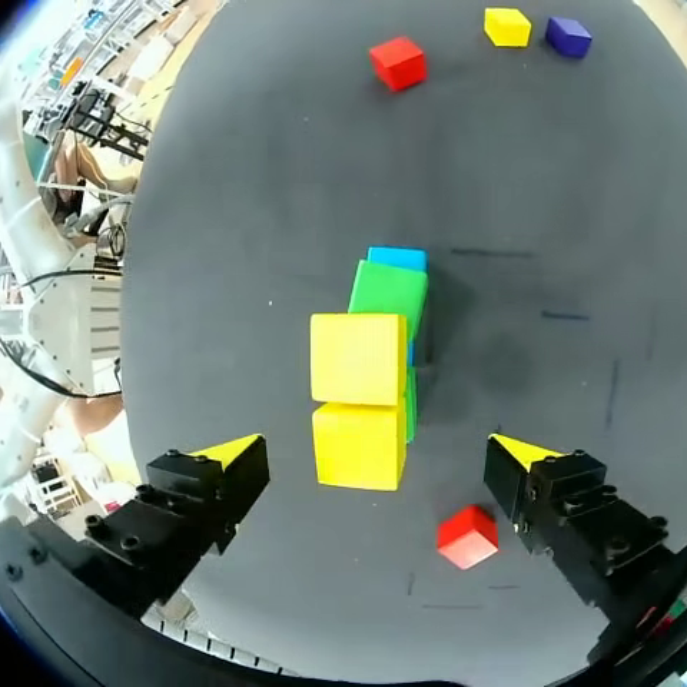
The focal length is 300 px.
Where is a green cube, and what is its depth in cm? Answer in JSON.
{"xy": [382, 289], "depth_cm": 12.6}
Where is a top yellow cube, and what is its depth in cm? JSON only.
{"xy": [357, 347], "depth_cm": 9.8}
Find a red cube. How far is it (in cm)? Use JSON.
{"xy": [468, 537], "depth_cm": 15.4}
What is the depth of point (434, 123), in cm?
17.2
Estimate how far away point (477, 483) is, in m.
0.180
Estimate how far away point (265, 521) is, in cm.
21.5
